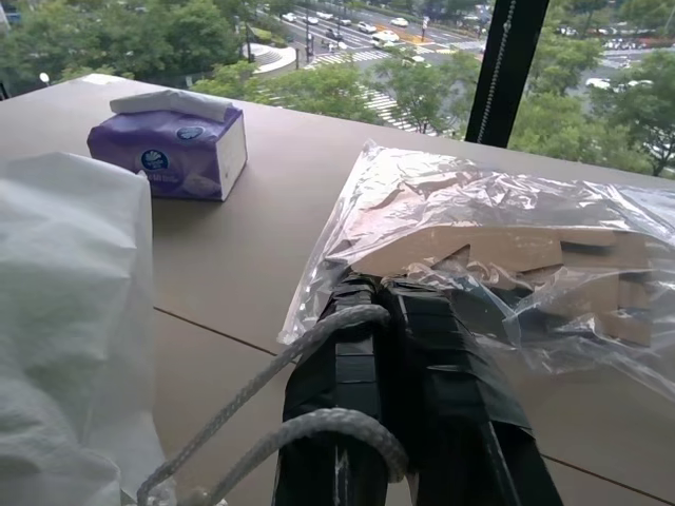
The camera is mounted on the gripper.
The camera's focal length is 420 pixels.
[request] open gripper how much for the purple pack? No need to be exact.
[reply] 95 millimeters
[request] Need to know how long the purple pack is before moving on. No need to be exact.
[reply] 136 millimeters
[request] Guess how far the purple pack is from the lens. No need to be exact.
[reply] 355 millimeters
